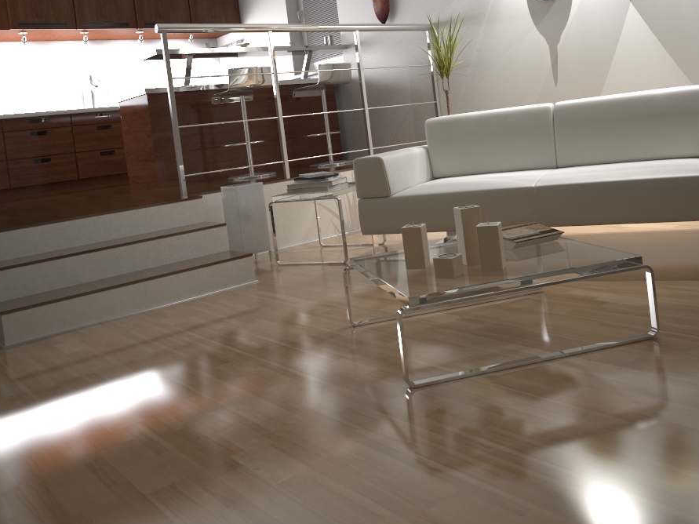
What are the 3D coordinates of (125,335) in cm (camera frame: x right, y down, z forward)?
(-92, 29, 288)

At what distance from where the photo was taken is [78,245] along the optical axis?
11.6ft

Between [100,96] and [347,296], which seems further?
[100,96]

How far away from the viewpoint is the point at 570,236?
12.5 ft

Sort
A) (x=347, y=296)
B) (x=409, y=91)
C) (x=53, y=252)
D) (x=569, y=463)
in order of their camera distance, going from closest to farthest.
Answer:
(x=569, y=463) < (x=347, y=296) < (x=53, y=252) < (x=409, y=91)

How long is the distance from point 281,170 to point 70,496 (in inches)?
176

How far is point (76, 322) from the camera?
10.1 feet

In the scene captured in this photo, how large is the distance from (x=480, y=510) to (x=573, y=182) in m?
1.96

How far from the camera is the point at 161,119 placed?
5312 millimetres

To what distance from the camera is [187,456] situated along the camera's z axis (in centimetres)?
172

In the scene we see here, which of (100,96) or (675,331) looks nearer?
(675,331)

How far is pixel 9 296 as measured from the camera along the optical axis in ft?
10.3

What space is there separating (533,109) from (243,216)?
69.1 inches

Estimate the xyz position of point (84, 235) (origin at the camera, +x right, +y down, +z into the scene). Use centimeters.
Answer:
(-137, -14, 355)

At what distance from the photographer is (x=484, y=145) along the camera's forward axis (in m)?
3.73

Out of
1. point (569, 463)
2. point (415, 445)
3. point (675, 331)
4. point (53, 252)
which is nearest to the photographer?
point (569, 463)

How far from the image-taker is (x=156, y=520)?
1454 mm

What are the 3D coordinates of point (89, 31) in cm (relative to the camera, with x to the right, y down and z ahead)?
(-263, -231, 664)

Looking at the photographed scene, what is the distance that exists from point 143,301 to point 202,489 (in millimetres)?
1856

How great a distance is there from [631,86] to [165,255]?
116 inches

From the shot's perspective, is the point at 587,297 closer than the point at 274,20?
Yes

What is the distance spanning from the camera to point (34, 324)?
2.97 meters

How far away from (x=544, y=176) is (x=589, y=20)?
1.69 metres
